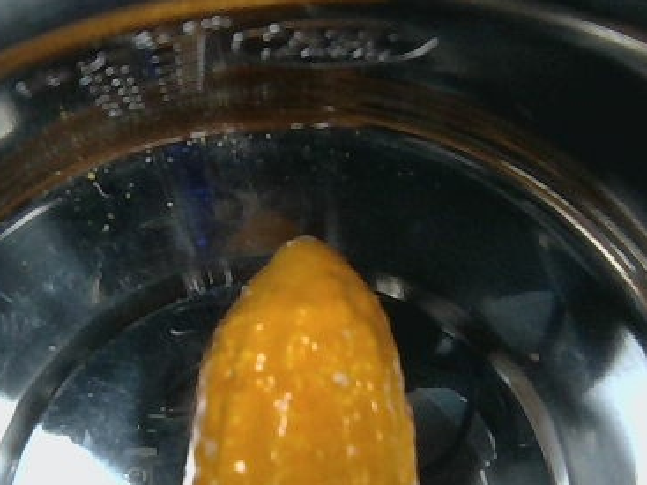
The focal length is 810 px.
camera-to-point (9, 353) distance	17.3 centimeters
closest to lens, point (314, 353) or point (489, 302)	point (314, 353)
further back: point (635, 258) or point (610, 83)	point (635, 258)
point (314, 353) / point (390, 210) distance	6.0 centimeters
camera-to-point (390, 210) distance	18.0 centimeters
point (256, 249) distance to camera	18.6 centimeters
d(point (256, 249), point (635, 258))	7.9 centimeters
